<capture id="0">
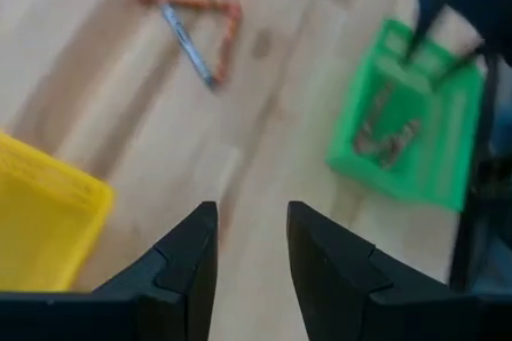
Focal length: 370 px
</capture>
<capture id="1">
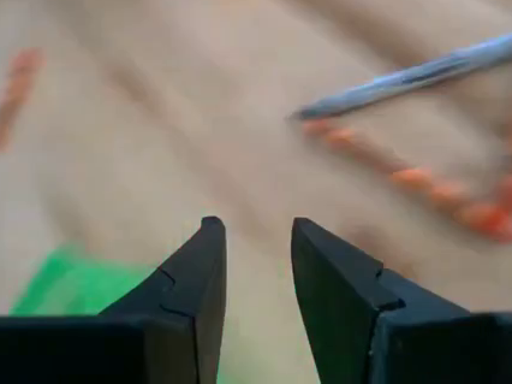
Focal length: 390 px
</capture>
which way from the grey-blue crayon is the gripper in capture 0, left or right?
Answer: right
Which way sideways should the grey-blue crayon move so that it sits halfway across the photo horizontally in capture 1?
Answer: left
